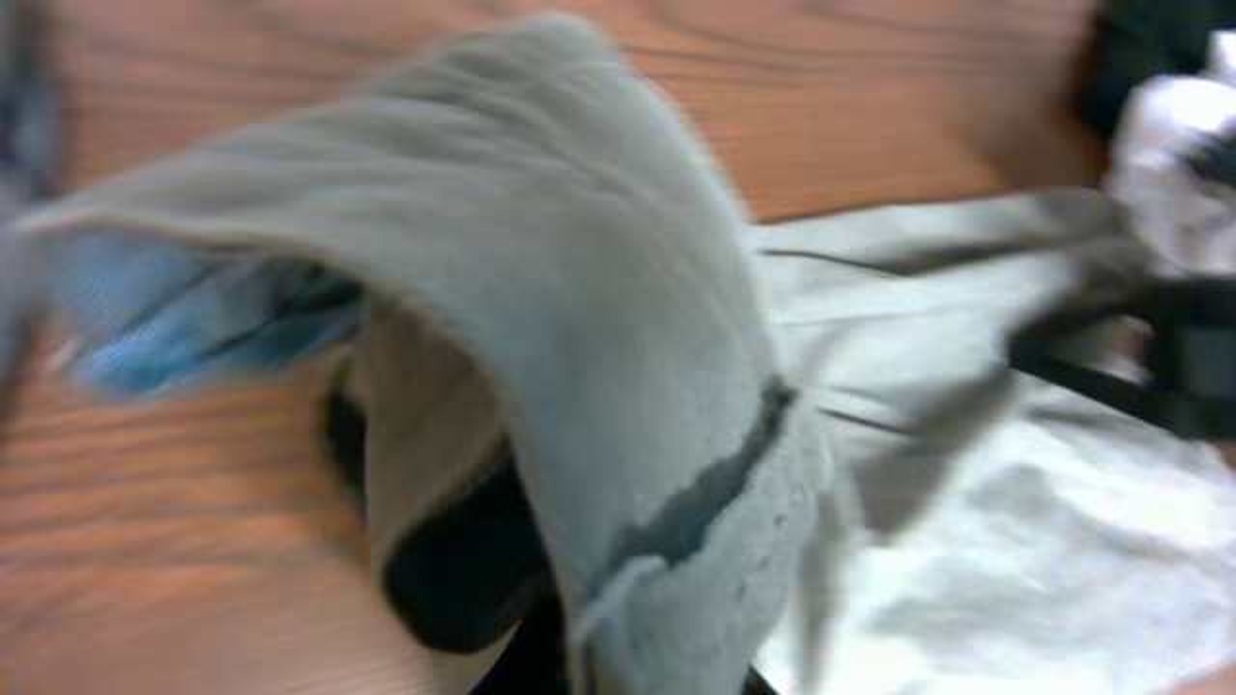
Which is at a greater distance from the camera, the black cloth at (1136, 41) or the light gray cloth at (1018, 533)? black cloth
